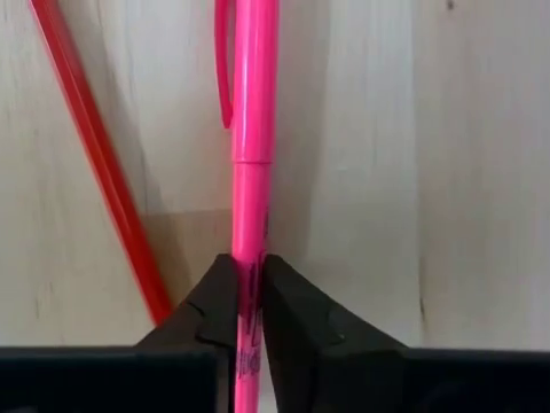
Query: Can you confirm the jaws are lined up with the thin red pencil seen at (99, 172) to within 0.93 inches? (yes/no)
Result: no
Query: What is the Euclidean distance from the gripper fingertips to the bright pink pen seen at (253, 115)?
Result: Around 4.6 centimeters to the bright pink pen seen at (253, 115).
